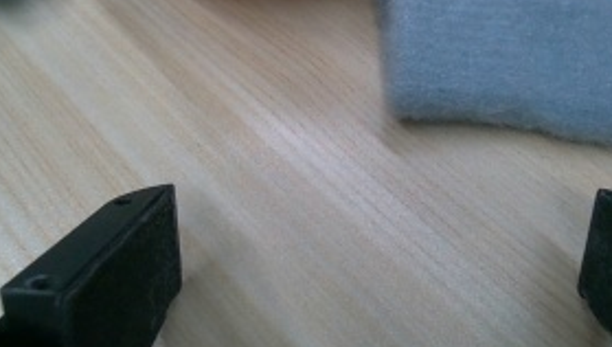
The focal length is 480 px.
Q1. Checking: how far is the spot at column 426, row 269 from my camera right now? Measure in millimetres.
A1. Roughly 100 millimeters

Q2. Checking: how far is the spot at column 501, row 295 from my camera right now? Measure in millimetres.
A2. Roughly 96 millimeters

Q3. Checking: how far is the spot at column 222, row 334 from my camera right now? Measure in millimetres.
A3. Roughly 96 millimeters

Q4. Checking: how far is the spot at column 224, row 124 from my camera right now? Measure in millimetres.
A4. Roughly 121 millimeters

